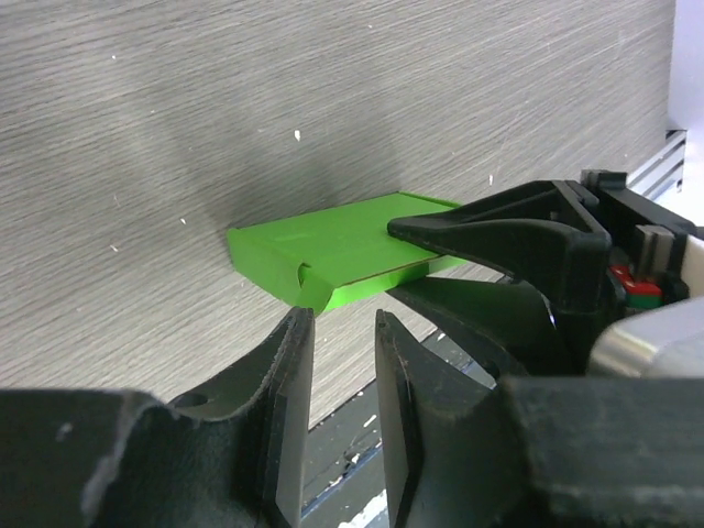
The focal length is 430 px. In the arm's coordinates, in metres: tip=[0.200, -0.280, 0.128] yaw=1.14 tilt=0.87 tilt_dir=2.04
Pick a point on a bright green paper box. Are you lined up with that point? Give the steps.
Bright green paper box: at (321, 261)
Spot straight below the gripper: (298, 297)
Gap right in the image ~ 0.016 m
Gap up in the image ~ 0.012 m
Image right, in the arm's axes = (cos(yaw), sin(yaw)) = (cos(1.14), sin(1.14)) = (0.418, 0.909)
Image up, in the arm's axes = (-sin(yaw), cos(yaw)) = (-0.909, 0.418)
Move = gap right * image right + gap up * image up = 0.016 * (0.418, 0.909) + 0.012 * (-0.909, 0.418) = (-0.004, 0.020) m
New position = tip + move = (0.200, -0.280) + (-0.004, 0.020) = (0.196, -0.260) m
Length of the move = sqrt((-0.004)**2 + 0.020**2) = 0.02040 m
Lined up (within 0.02 m)? 0.02040 >= 0.02, so no
